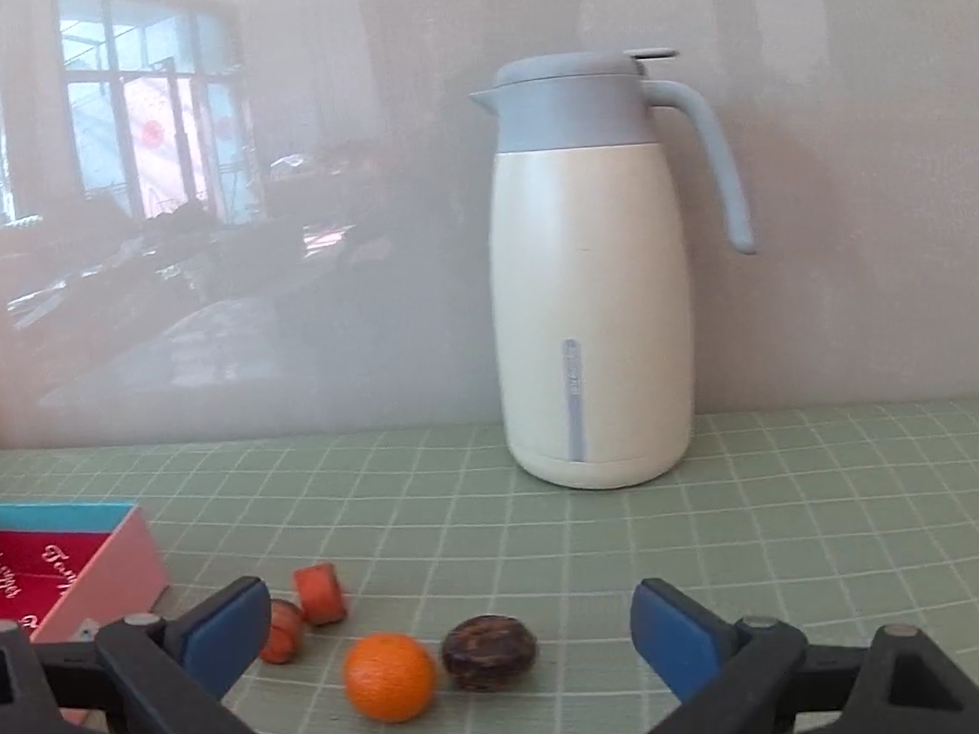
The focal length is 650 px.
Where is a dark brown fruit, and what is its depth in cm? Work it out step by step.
Location: (491, 653)
Endpoints: (439, 653), (537, 653)
Size in the image = 537 − 439 = 98 px
True size ≈ 4.1 cm
Depth = focal length × true size / size in the image = 650 × 4.1 / 98 = 27.2 cm
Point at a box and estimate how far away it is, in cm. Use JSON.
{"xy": [112, 566], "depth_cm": 31.1}
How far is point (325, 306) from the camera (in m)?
0.528
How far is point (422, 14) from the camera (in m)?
0.414
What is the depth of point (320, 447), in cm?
51.9
